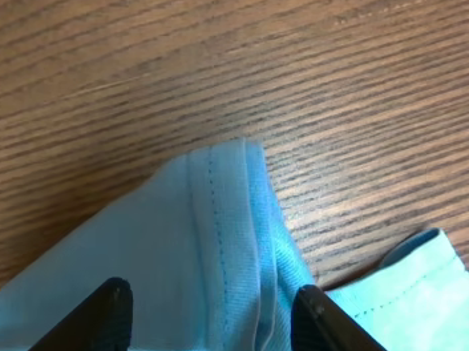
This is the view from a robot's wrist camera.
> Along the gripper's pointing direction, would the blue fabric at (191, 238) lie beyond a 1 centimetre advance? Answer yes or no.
Yes.
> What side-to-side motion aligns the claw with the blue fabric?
Left by 0.6 centimetres.
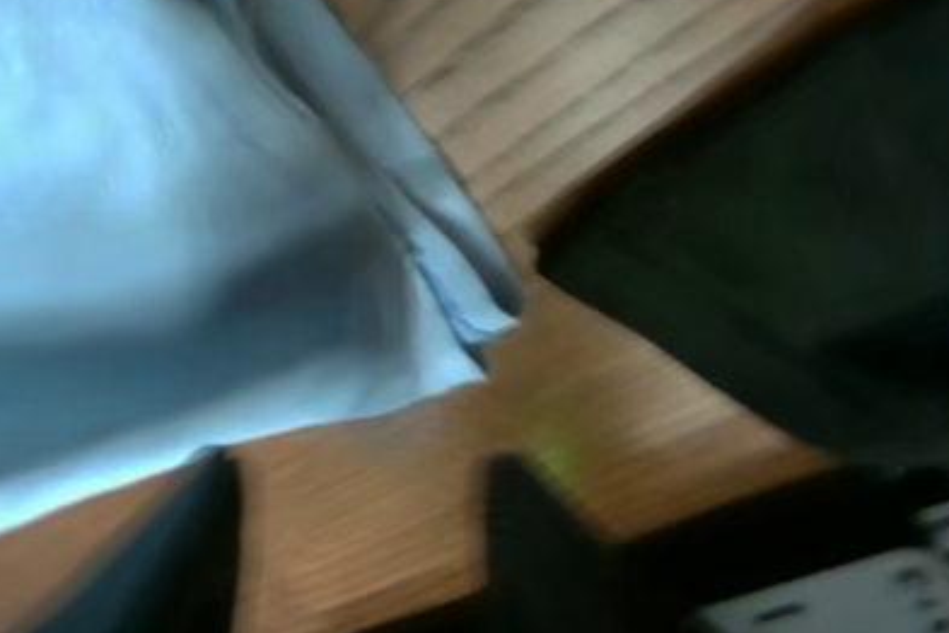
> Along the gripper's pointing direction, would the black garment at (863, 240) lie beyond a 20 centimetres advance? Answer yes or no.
No.
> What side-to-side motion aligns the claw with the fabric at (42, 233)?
Left by 7.0 centimetres.
